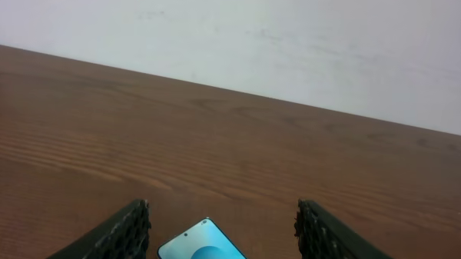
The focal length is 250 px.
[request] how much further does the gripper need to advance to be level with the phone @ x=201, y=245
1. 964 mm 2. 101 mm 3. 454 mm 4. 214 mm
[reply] 2
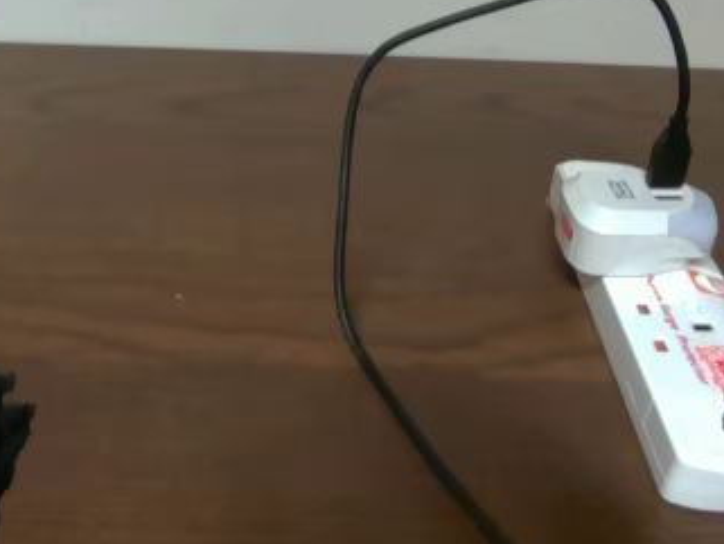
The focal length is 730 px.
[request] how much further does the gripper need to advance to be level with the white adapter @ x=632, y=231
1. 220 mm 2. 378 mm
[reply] 1
